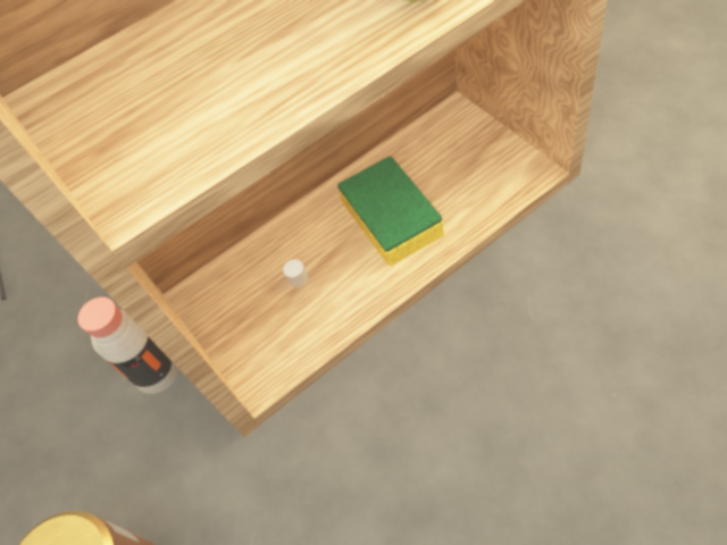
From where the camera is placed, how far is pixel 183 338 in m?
0.465

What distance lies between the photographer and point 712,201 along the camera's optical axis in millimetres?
654

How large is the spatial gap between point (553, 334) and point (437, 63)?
1.014ft

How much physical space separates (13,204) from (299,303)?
386 millimetres

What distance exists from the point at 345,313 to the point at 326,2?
0.912 ft

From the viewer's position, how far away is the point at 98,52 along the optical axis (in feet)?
1.563

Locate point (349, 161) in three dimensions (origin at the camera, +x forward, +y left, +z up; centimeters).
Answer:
(72.8, 1.5, 11.7)

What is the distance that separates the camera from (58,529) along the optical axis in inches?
18.68

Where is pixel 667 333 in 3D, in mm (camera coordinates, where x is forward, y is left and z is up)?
(590, -267, -54)

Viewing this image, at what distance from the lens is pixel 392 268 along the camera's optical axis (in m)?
0.653

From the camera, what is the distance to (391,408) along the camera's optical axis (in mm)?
597

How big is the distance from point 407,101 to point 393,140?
0.143 ft

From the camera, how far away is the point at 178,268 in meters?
0.672

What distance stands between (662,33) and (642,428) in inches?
19.19

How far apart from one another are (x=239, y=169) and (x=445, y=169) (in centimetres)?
34.9

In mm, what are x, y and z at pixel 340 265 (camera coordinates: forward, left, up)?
(665, 22, 7)

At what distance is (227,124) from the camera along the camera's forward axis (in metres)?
0.419

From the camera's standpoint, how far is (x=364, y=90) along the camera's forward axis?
1.380 feet
